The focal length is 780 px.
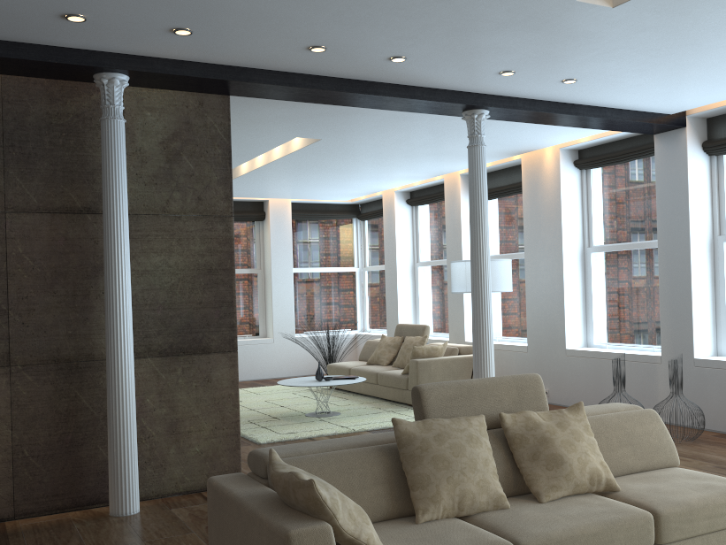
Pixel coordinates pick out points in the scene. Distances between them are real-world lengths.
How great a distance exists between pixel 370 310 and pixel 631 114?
7.56 m

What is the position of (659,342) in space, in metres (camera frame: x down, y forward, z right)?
(0.74, 8.24, 3.14)

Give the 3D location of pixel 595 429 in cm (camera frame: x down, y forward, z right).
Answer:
(85, 419, 125)

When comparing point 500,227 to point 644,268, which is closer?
point 644,268

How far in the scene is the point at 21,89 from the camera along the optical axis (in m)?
5.22

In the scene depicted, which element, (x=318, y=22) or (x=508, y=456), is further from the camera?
(x=318, y=22)

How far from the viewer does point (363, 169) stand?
1020cm

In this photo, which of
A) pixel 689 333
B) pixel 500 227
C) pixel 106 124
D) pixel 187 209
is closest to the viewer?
pixel 106 124

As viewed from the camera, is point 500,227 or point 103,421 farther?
point 500,227

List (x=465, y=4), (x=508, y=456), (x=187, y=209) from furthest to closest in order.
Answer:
(x=187, y=209)
(x=465, y=4)
(x=508, y=456)

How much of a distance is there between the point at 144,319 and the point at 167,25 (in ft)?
6.68

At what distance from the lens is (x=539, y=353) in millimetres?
9452

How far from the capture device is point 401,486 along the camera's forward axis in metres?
3.56

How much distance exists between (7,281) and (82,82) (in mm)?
1436

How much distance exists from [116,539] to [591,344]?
6.16 meters

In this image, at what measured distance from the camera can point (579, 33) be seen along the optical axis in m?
4.95

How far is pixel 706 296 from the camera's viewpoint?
7554 mm

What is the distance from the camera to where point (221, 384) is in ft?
18.9

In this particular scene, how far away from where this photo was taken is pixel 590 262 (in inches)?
359

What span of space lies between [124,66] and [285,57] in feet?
3.41

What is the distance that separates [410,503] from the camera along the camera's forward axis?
11.6ft

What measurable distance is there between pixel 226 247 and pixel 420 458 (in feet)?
9.22

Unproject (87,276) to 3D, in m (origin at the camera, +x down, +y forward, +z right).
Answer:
(0.03, 5.37, -1.88)
